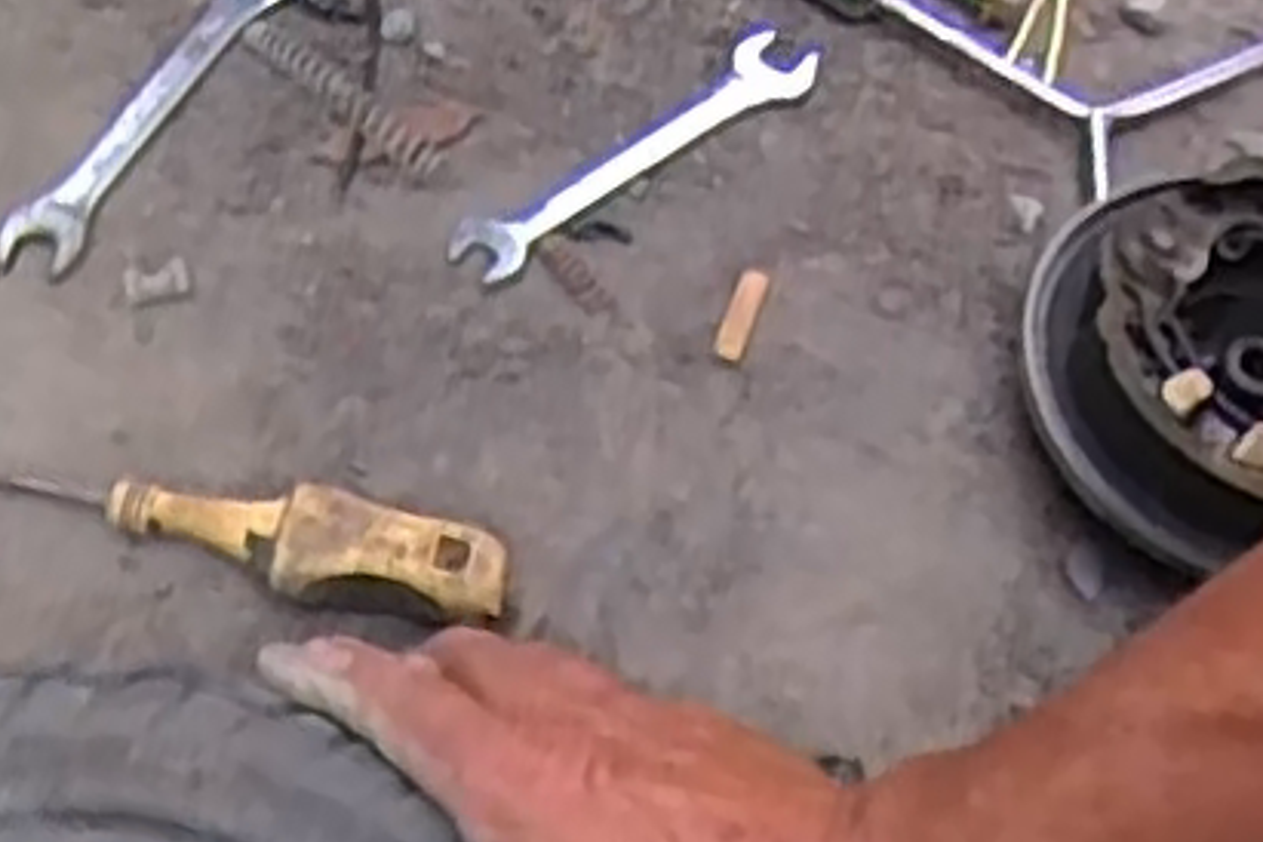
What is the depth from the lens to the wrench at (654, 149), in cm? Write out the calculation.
Opposite edges: (454, 264), (783, 59)
Real size across the view: about 12.9 cm
Apparent size = sqrt((783 - 454)^2 + (264 - 59)^2) = 388 px
Focal length: about 1820 px
Distance from the camera = focal length * real size / apparent size = 1820 * 12.9 / 388 = 60.5 cm
